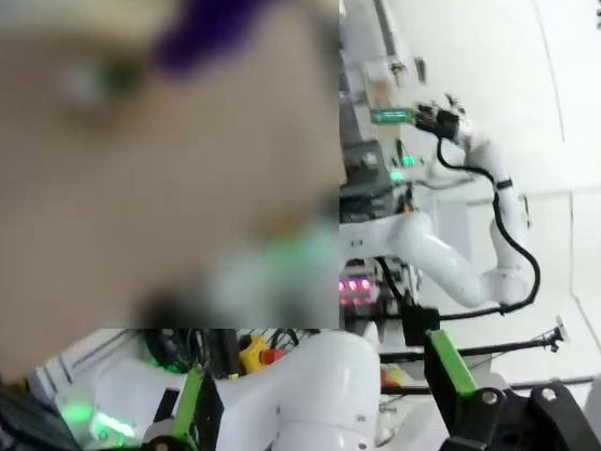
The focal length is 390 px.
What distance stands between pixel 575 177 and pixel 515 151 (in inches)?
33.15

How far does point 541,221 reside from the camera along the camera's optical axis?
13.735 ft

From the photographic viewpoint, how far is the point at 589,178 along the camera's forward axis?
12.364ft

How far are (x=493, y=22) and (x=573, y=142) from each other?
5.492ft

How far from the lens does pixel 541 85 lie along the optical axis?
12.196 ft

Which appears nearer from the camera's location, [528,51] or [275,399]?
[275,399]

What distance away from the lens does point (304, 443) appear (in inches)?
14.02

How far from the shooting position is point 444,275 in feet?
3.481

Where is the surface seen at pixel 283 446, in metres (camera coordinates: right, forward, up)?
(-0.019, 0.365, -0.231)

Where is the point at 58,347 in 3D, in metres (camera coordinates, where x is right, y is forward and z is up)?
(-0.252, 0.337, -0.122)

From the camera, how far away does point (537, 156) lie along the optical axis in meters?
3.991

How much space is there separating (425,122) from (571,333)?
12.114 feet

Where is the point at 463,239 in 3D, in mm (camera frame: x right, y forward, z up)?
(1215, 2745, -93)

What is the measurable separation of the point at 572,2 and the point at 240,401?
16.662 feet

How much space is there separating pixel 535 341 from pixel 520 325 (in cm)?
393.3

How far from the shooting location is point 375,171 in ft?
10.329

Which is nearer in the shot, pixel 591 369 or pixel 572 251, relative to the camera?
pixel 591 369

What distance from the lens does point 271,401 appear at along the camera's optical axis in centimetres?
42.2

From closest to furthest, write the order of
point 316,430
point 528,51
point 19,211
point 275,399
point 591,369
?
point 19,211, point 316,430, point 275,399, point 591,369, point 528,51

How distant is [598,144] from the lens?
11.823 ft

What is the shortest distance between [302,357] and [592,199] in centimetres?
492.3

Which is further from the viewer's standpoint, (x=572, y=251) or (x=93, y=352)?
(x=572, y=251)

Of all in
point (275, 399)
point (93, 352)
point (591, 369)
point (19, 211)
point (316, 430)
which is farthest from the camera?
point (591, 369)
